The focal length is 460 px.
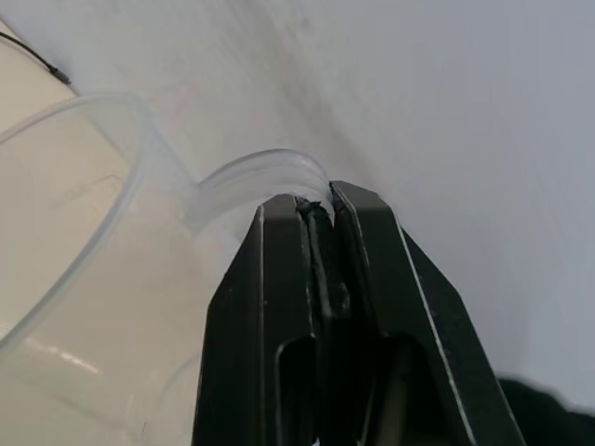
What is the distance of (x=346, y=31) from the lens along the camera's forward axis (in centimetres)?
59.8

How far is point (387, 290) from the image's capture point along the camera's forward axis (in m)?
0.063

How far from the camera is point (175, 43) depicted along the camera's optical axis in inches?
22.61

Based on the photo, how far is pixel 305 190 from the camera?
0.305ft

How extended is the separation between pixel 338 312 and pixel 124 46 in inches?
23.48

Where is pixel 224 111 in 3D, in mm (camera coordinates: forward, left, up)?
(632, 101, 154)

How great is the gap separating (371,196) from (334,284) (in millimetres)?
21

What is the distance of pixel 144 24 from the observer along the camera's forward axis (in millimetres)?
556

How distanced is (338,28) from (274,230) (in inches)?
23.00

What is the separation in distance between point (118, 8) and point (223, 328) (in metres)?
0.590

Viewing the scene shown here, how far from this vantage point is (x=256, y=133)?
658mm

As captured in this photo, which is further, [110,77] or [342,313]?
[110,77]

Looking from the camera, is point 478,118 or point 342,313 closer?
point 342,313

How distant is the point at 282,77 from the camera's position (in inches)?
24.46

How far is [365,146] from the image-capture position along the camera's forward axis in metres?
0.692

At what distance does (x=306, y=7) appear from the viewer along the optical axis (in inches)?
22.77

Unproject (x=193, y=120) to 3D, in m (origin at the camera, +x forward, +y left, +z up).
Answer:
(0.631, 0.145, 0.141)

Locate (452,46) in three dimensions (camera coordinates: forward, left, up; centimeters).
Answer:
(62.1, -20.6, 23.5)

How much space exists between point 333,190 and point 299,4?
561 millimetres

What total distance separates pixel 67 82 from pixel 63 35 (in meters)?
0.056
